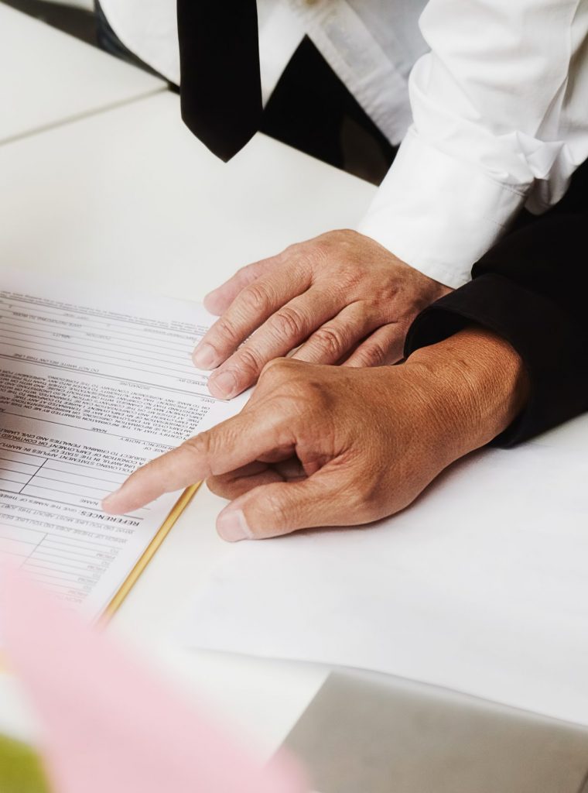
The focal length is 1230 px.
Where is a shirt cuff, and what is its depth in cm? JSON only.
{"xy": [439, 211], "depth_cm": 77.7}
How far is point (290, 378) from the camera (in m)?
0.62
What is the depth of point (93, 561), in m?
0.57
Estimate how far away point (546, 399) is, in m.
0.65
